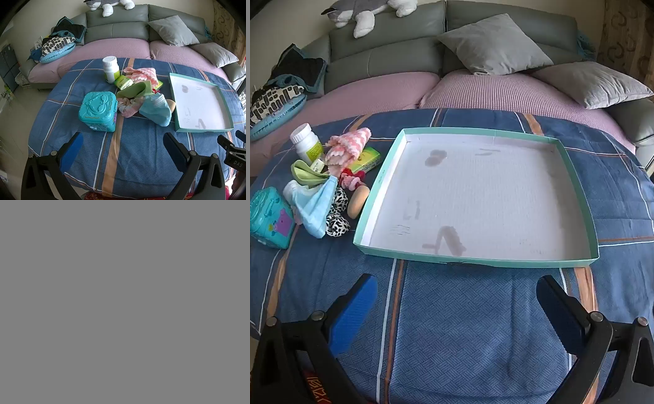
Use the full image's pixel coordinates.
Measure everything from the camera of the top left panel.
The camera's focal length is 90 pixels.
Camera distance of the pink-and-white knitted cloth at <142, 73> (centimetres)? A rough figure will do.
The distance from the camera to the pink-and-white knitted cloth at <142, 73> is 30 cm.

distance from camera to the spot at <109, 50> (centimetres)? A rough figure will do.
The spot at <109, 50> has a depth from the camera of 58 cm.

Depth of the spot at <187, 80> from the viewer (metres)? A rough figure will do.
The camera sees the spot at <187, 80> at a depth of 0.32 m.

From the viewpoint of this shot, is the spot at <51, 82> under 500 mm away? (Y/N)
N

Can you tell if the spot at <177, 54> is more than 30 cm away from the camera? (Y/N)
Y

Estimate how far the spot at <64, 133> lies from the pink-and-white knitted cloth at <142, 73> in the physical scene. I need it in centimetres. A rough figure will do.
The distance of the pink-and-white knitted cloth at <142, 73> from the spot at <64, 133> is about 32 cm.

